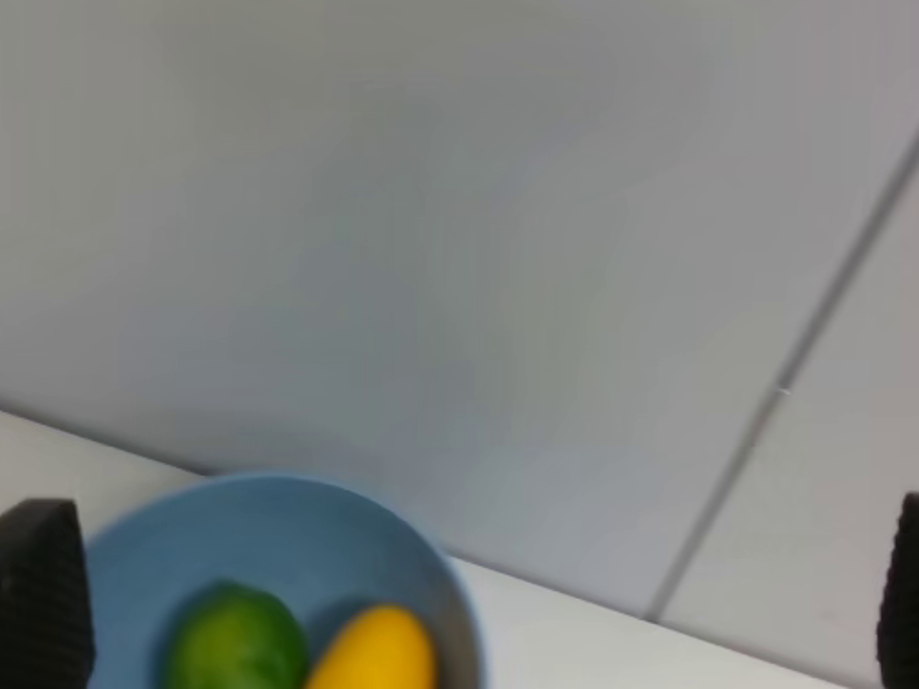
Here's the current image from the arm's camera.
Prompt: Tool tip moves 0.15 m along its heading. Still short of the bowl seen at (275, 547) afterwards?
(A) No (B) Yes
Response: B

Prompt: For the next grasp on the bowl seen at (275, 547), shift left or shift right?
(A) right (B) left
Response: B

